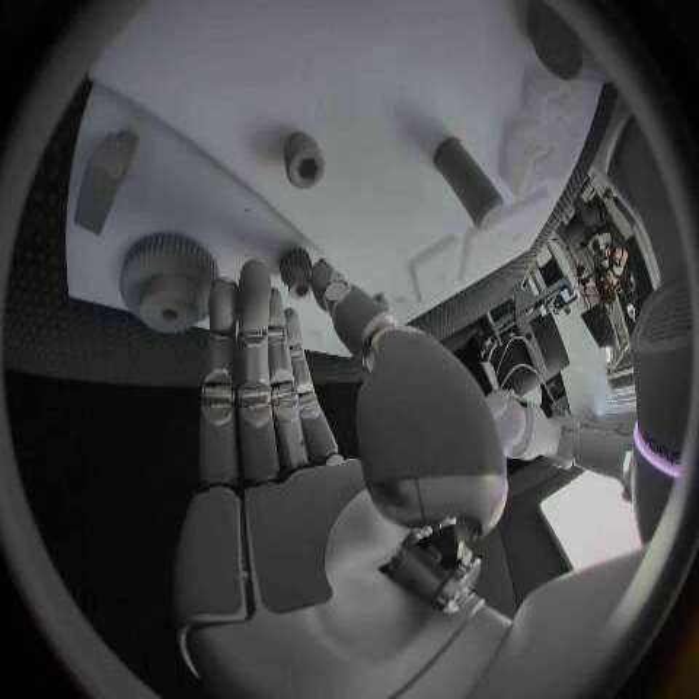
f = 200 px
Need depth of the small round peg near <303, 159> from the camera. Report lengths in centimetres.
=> The small round peg near <303, 159> sits 5.3 centimetres from the camera.
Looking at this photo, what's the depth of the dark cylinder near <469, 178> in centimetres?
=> The dark cylinder near <469, 178> sits 6.1 centimetres from the camera.
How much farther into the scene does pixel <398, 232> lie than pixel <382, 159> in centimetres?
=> The difference in camera distance, pixel <398, 232> minus pixel <382, 159>, is 5.6 centimetres.
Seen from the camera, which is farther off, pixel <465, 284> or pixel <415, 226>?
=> Depth comparison of pixel <465, 284> and pixel <415, 226>: the farther is pixel <465, 284>.
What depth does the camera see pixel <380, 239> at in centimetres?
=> Pixel <380, 239> sits 12.9 centimetres from the camera.
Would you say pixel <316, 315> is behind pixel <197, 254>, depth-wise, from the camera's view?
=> yes
